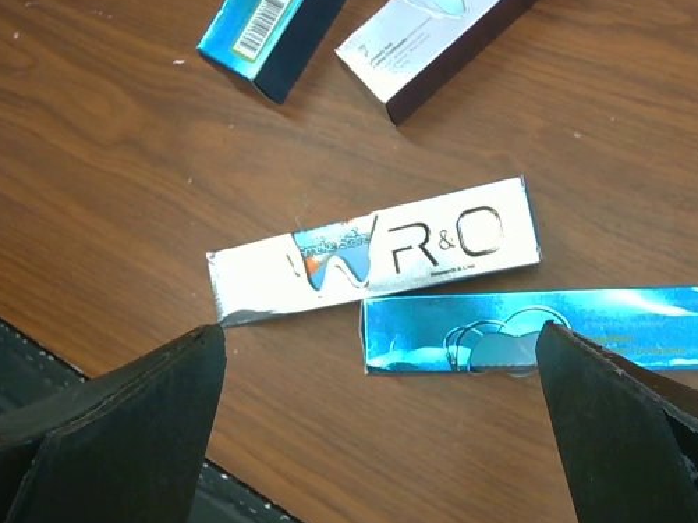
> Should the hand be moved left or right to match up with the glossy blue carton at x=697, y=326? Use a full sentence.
Aligning the TCP with the glossy blue carton at x=697, y=326 requires a shift to the right.
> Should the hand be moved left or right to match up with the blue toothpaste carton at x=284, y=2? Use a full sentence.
Aligning the TCP with the blue toothpaste carton at x=284, y=2 requires a shift to the left.
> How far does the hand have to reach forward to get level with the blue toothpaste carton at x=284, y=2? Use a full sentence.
Depth-wise, along the approach, the blue toothpaste carton at x=284, y=2 lies in front of the fingers by 25.0 cm.
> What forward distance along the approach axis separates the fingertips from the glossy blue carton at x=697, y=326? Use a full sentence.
Moving straight along its axis, the tool tip reaches the level of the glossy blue carton at x=697, y=326 after 5.8 cm.
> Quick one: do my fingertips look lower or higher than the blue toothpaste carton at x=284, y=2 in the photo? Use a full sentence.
The fingertips are lower in the photo.
